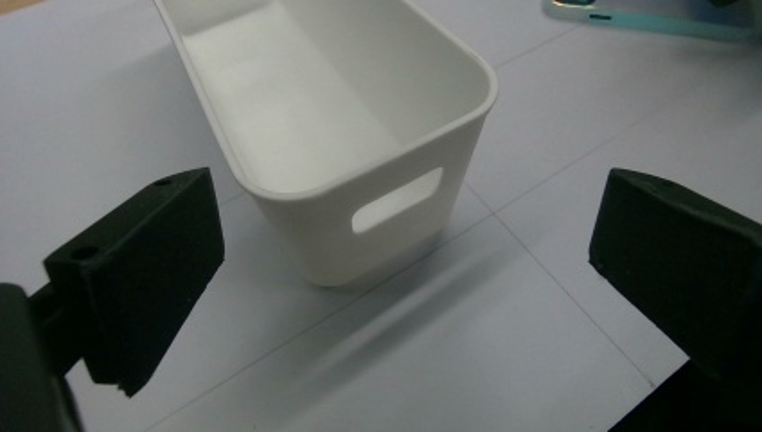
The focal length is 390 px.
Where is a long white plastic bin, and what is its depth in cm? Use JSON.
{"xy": [347, 94], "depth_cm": 26.8}
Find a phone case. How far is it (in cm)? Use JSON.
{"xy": [726, 27], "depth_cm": 28.6}
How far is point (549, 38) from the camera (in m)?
0.295
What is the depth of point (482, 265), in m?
0.204
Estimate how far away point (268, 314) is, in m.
0.195
